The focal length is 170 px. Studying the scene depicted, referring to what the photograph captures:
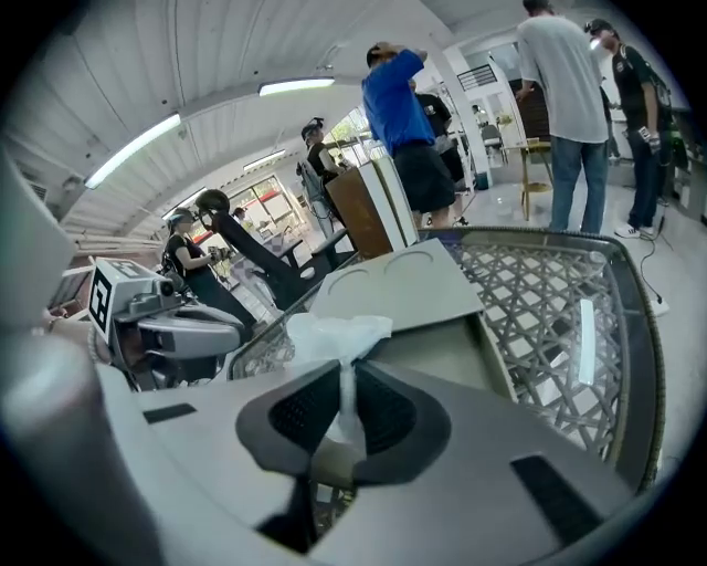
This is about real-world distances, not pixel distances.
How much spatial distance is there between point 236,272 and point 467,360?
5.584 feet

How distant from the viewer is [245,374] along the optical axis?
300 millimetres

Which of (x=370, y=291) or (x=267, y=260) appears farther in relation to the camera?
(x=267, y=260)

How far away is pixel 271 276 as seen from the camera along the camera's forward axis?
3.065ft

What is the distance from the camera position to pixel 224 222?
23.47 inches

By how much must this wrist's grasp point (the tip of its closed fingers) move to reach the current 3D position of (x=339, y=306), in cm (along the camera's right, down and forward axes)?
(-1.1, -1.3, 14.7)

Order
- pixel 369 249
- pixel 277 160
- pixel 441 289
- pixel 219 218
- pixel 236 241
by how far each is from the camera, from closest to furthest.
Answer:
pixel 441 289 → pixel 369 249 → pixel 219 218 → pixel 236 241 → pixel 277 160

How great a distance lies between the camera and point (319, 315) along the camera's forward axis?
257 mm

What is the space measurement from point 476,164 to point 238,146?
4655 millimetres

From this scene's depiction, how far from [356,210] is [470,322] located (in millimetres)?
314

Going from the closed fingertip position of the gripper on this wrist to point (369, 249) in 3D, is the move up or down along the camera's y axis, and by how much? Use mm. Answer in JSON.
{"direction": "up", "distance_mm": 135}

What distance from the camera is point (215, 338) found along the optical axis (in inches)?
4.59

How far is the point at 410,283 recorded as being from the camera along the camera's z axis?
221 millimetres

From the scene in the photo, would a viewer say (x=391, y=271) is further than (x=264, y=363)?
No

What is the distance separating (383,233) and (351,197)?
0.108 m

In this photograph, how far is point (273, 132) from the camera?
2818mm

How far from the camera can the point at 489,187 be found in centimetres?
212.3

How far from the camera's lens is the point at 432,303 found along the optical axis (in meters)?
0.176

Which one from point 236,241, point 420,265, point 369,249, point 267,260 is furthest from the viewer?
point 267,260

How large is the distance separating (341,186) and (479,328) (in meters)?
0.362

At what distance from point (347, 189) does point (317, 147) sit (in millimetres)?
1372

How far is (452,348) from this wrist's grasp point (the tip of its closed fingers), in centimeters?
13.7

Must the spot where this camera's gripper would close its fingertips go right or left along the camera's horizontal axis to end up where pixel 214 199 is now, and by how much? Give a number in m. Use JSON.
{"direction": "left", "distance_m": 0.605}

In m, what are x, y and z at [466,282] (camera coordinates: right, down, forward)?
(0.134, 0.002, 0.173)

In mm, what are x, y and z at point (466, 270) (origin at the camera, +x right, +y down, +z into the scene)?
(211, -18, 270)

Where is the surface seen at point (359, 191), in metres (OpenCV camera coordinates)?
(0.016, -0.178, 0.313)
